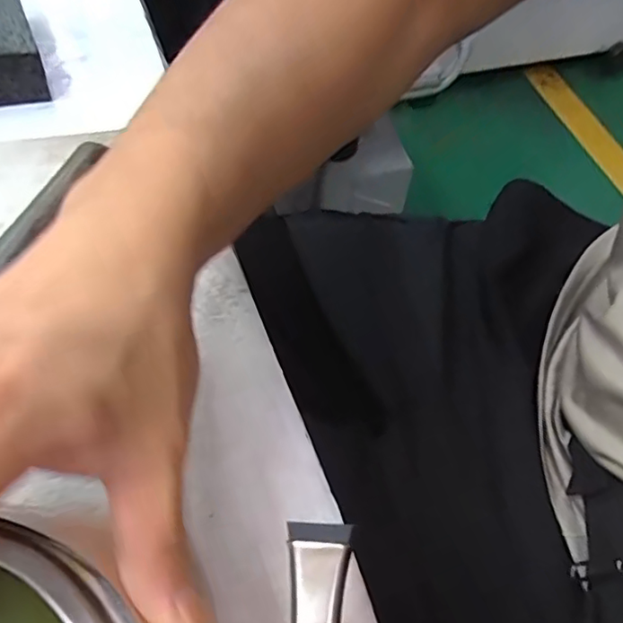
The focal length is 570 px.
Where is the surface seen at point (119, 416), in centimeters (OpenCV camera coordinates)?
(-5.7, 3.2, 16.0)

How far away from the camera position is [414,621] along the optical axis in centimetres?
31.7

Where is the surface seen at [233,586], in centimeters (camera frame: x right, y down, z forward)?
(-3.2, 11.3, 21.1)

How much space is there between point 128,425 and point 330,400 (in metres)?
0.291

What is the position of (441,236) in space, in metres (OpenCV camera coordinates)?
(0.102, -0.053, 0.480)

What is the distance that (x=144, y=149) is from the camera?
20.6 cm

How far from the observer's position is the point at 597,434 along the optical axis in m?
0.309

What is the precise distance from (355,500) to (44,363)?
11.69 inches

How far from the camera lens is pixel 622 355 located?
1.015 feet

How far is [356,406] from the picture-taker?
0.434 meters

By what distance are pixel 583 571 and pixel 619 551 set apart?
0.076 feet

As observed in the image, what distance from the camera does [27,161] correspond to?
339 millimetres

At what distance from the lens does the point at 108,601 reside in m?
0.159

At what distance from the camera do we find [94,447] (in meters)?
0.154

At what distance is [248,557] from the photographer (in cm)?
21.8
